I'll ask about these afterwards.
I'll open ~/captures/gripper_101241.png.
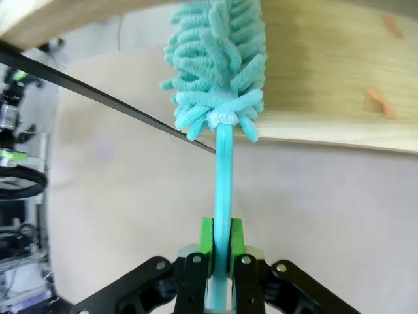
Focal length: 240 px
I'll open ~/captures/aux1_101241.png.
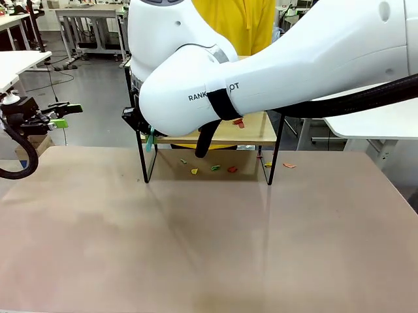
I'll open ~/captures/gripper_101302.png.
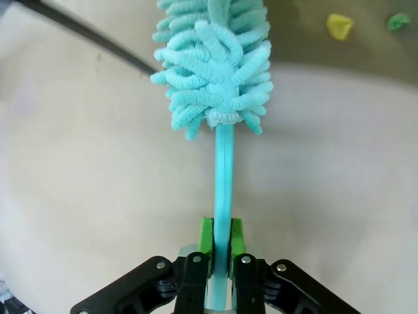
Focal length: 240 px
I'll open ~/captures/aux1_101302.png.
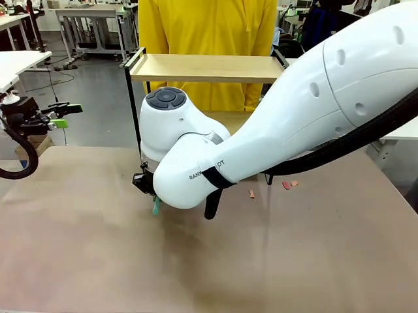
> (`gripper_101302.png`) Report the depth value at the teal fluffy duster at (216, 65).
117 millimetres.
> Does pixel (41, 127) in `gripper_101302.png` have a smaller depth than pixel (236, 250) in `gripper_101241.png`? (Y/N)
N.
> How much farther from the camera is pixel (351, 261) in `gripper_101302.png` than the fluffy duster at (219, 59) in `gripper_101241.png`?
38 millimetres.
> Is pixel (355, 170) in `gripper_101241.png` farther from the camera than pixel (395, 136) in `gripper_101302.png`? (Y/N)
Y.
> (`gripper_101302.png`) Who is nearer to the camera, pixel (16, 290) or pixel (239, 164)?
Pixel (239, 164).
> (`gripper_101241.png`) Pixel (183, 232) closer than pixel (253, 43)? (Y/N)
N.
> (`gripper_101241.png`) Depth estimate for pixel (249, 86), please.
132 millimetres.
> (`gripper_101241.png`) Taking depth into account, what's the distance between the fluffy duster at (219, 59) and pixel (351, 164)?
269 millimetres.
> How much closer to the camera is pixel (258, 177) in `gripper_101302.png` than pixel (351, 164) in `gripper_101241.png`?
109 millimetres.
